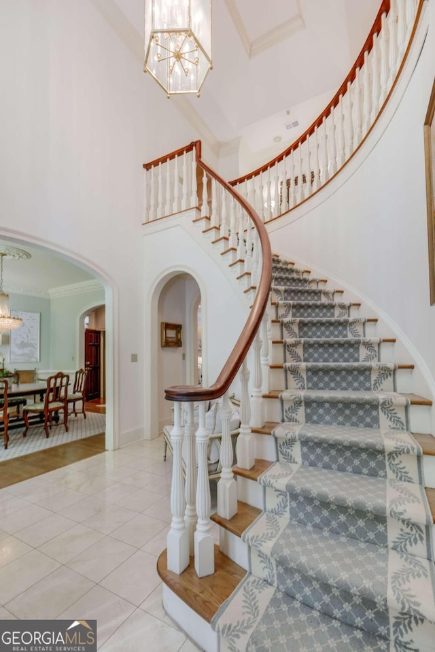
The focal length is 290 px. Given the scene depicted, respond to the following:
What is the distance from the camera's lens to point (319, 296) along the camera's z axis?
10.1 ft

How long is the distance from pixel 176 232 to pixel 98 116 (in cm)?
170

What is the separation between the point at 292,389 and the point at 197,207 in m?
2.91

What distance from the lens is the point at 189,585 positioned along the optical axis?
1.23 meters

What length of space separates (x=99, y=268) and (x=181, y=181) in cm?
243

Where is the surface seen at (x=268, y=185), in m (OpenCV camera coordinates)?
(0.76, -2.12, 4.33)

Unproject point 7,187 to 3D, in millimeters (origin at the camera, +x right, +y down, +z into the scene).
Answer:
(-1993, -1314, 2717)

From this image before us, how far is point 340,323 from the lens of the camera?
251 centimetres

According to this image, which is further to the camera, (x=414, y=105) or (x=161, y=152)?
(x=161, y=152)

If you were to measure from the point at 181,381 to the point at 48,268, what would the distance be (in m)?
3.65

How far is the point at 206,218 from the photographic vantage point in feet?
12.3

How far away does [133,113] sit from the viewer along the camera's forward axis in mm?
4273

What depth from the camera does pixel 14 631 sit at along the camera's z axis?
1307 mm

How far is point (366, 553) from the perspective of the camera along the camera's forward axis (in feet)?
3.88

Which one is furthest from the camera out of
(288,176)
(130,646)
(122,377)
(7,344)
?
(7,344)

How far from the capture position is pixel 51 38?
10.3 ft

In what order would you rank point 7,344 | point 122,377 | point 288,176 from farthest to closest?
1. point 7,344
2. point 288,176
3. point 122,377

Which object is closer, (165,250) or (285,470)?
(285,470)

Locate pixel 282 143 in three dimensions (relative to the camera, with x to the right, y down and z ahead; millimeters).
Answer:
(1486, -4169, 6562)

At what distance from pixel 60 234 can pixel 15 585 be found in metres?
2.97

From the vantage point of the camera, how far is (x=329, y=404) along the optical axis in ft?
5.83

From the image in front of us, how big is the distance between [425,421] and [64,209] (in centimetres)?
379
